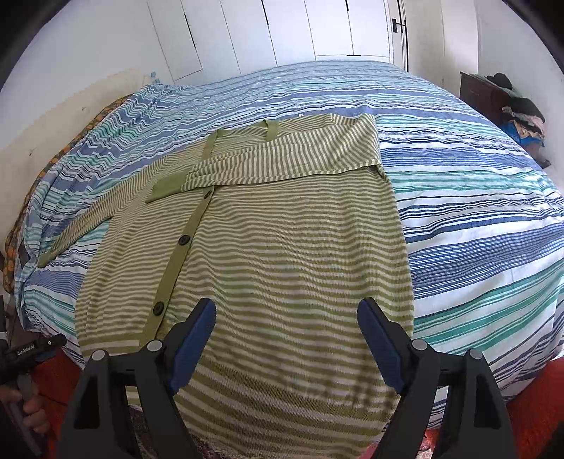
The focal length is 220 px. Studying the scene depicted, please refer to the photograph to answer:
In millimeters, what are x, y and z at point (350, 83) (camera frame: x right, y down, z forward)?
(232, -568, 595)

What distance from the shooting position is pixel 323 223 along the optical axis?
0.21m

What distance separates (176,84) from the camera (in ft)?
5.75

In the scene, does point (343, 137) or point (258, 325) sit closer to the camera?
point (258, 325)

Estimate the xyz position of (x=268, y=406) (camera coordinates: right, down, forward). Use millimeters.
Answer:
(-11, 110, 116)

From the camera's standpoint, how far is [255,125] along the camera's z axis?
439 mm

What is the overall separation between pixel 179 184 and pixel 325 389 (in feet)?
1.17

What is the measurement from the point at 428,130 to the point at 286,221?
0.35 m

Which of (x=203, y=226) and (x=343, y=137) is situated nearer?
(x=203, y=226)

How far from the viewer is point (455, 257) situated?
6.10 inches

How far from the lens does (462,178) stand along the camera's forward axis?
0.22 metres

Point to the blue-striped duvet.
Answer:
(475, 219)

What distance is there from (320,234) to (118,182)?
579 mm

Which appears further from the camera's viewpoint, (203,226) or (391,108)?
(391,108)

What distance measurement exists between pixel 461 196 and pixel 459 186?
24 mm

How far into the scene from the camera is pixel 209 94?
3.158ft

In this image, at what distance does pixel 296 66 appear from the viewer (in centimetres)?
102.6

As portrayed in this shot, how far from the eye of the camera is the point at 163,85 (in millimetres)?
1081
